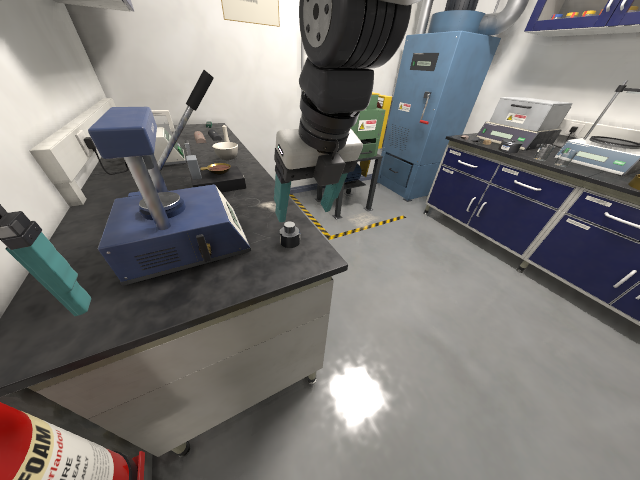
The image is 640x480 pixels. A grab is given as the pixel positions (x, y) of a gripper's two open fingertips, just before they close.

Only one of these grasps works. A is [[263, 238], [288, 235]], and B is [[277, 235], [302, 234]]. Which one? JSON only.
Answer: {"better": "B", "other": "finger_hits_object"}

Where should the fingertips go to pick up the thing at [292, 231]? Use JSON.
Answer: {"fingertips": [[277, 235], [302, 233]]}

